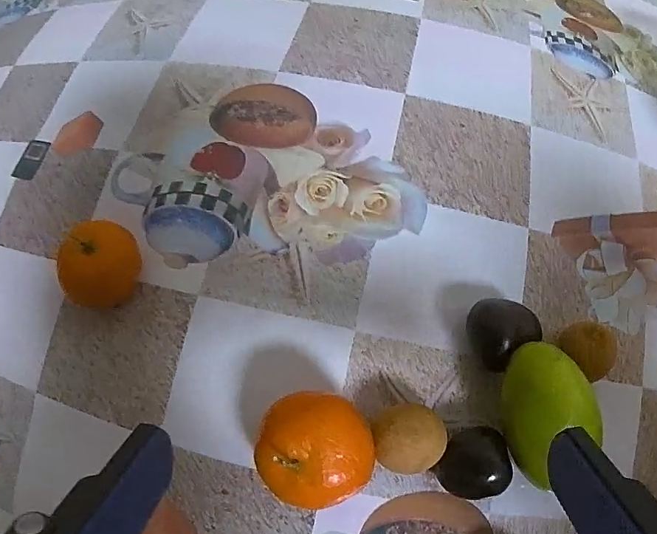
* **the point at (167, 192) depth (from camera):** 20 cm
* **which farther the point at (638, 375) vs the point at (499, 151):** the point at (499, 151)
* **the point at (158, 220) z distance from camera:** 20 cm
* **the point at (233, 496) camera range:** 16 cm
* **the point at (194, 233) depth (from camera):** 19 cm
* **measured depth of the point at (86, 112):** 22 cm
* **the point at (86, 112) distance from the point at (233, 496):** 21 cm
